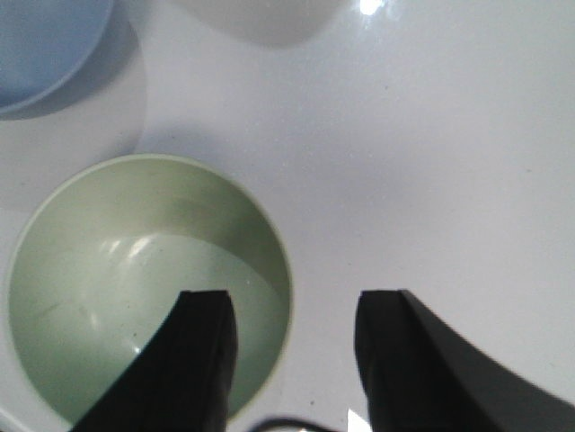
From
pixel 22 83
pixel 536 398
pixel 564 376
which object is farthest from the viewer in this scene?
pixel 22 83

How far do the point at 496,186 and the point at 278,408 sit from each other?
0.168 meters

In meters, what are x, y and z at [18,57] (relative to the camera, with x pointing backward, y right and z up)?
(-0.263, -0.157, 0.087)

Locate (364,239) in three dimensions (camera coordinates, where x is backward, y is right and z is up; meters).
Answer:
(-0.245, 0.044, -0.019)

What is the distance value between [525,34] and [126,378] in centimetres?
26.5

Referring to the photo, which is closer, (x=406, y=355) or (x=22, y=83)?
(x=406, y=355)

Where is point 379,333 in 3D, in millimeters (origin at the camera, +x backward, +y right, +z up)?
(-93, 20, -27)

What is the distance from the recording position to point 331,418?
23.7 centimetres

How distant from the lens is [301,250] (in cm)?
24.6

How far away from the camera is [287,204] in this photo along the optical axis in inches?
9.80

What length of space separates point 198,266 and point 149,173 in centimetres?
6.4

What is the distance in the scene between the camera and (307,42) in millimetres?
255

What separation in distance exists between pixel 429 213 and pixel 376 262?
0.039 meters

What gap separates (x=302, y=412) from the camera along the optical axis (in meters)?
0.238

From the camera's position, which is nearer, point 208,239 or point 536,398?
point 536,398

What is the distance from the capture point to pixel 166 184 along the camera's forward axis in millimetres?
211

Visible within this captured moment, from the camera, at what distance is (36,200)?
258 mm

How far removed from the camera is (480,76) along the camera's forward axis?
0.814 feet

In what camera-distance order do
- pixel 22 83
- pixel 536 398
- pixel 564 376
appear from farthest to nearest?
pixel 22 83, pixel 564 376, pixel 536 398

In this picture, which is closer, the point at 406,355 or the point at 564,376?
the point at 406,355

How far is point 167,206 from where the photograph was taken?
0.740ft

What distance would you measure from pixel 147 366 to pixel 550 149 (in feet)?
0.791

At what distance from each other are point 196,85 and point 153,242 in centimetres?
9.3
